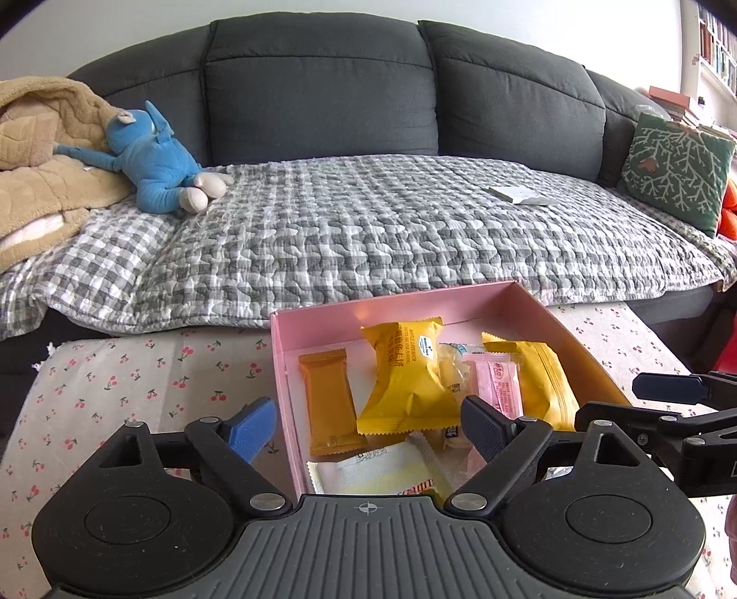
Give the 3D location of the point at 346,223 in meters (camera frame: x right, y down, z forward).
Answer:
(-0.027, -0.112, 0.395)

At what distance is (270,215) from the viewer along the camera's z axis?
41.8 cm

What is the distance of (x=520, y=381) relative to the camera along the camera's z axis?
242 mm

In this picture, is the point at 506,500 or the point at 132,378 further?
the point at 132,378

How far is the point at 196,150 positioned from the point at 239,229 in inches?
18.18

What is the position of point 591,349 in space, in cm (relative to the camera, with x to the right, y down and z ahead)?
(24.8, 3.5, 32.6)

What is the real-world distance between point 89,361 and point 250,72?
699 millimetres

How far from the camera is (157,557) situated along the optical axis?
0.119 feet

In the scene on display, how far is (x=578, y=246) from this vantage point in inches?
15.81

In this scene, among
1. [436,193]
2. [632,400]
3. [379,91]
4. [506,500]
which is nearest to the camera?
[506,500]

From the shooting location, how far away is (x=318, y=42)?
0.627 metres

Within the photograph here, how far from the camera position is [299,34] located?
615mm

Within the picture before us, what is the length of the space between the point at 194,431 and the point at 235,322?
0.791ft

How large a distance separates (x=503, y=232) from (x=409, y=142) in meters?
0.481

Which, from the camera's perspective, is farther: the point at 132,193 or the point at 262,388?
the point at 132,193

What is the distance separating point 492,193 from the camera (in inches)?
20.30

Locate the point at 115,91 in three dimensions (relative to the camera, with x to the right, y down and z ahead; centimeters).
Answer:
(-64.8, -58.0, 54.7)

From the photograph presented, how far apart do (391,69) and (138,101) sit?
632 mm

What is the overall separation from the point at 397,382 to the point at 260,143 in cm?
66.7

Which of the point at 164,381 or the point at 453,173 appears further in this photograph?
the point at 453,173

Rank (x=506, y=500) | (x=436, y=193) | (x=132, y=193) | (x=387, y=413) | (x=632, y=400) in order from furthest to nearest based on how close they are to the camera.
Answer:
(x=132, y=193)
(x=436, y=193)
(x=632, y=400)
(x=387, y=413)
(x=506, y=500)

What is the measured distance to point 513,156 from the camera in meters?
0.783

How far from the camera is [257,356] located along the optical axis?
0.310m
